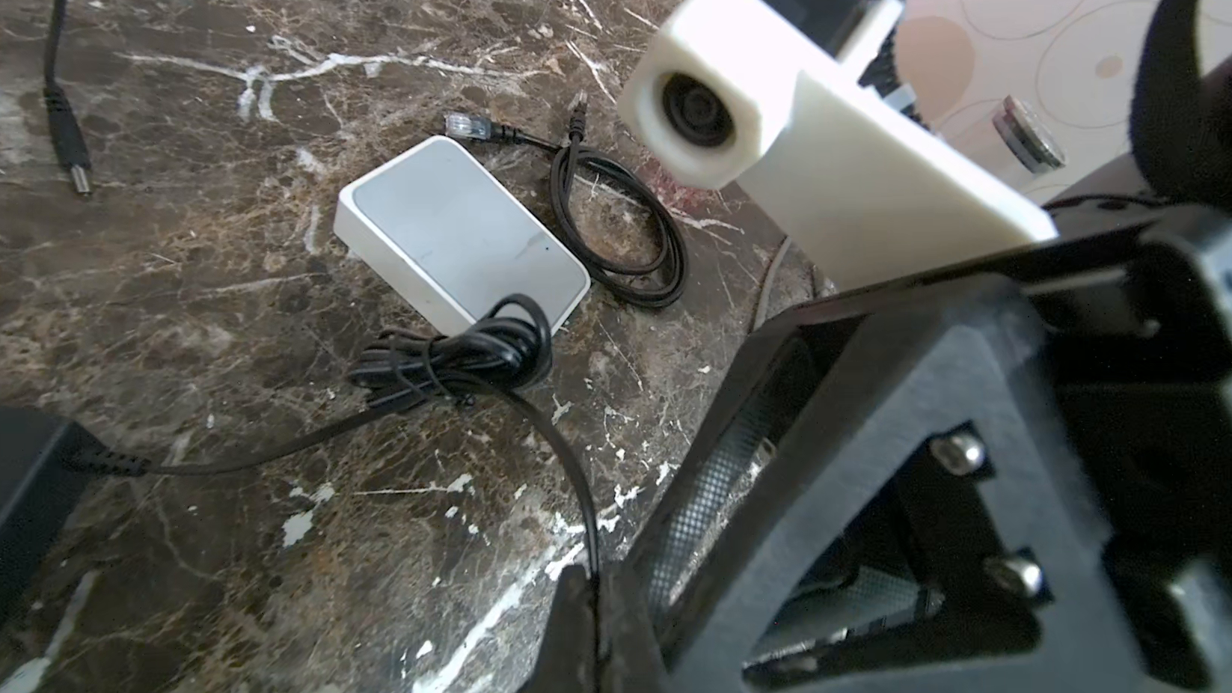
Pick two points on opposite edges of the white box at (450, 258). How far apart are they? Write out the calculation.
Real span ≈ 7.1 cm
Edge pixels: (408, 301), (512, 195)
Span in pixels = √((512 − 408)² + (301 − 195)²) = 148 px
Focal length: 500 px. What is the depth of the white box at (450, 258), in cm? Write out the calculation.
Distance from the camera = focal length × real span / span in pixels = 500 × 7.1 / 148 = 24.0 cm
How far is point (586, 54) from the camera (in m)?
0.396
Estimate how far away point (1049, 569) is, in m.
0.082
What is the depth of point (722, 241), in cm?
37.6
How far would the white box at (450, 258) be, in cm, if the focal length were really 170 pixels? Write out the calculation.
Distance from the camera = focal length × real span / span in pixels = 170 × 7.1 / 148 = 8.2 cm
